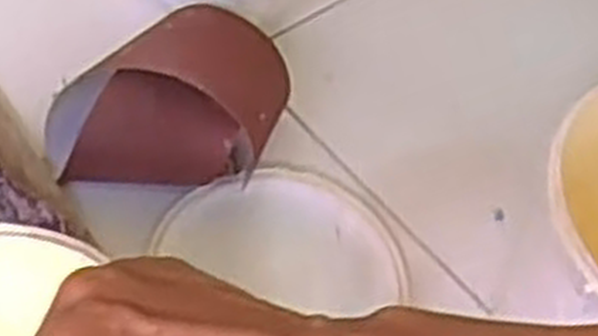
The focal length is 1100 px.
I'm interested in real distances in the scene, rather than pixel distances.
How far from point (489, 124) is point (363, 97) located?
10.3cm

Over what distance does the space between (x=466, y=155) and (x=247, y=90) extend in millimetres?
194

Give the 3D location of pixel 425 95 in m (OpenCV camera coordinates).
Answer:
(0.102, -0.059, 0.900)

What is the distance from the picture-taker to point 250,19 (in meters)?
0.842

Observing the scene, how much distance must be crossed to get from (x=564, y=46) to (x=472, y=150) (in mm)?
170

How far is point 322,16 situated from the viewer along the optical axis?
2.988ft

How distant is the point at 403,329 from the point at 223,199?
18.21 inches

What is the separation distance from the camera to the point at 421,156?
85.7 cm

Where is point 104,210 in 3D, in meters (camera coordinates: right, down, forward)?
(-0.139, 0.030, 0.776)

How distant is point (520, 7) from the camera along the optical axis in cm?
98.1

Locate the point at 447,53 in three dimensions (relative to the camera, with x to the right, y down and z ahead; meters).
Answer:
(0.124, -0.097, 0.932)

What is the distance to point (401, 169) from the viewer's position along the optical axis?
2.773 feet

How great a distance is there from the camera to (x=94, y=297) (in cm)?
32.3

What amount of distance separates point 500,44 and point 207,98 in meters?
0.324

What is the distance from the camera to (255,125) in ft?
2.543

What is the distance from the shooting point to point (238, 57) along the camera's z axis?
792mm

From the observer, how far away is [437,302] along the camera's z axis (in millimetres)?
763
